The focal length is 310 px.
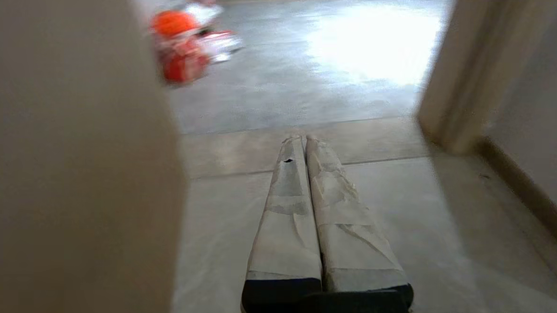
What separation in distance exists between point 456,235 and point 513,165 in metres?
0.34

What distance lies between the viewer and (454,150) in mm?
1130

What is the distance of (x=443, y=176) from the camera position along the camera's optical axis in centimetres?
107.4

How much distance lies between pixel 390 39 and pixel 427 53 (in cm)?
26.2

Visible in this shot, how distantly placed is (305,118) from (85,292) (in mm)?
1045

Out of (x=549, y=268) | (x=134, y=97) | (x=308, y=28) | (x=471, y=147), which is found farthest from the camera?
(x=308, y=28)

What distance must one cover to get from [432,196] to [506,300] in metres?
0.34

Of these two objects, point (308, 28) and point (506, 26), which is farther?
point (308, 28)

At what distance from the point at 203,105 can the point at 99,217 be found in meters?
0.99

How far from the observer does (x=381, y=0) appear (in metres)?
2.42

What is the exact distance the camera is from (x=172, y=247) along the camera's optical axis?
0.84 metres

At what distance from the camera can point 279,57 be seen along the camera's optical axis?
1.75 m

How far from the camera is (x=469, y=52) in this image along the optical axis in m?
0.95

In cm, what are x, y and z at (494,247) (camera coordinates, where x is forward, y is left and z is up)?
(87.4, -61.7, -26.0)

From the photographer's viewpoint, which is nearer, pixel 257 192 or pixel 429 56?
pixel 257 192

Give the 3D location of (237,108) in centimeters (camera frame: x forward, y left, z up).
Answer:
(140.7, 18.9, 21.9)

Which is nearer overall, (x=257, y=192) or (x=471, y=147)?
(x=257, y=192)

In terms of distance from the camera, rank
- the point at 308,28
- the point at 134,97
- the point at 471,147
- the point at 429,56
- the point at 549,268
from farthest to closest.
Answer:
the point at 308,28 > the point at 429,56 > the point at 471,147 > the point at 549,268 > the point at 134,97

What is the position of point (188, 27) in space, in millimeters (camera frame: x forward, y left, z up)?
(1458, 425, 611)

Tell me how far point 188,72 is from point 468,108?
1.23m

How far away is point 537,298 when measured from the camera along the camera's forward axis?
768mm

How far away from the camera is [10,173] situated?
327 mm

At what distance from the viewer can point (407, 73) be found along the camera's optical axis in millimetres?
1598
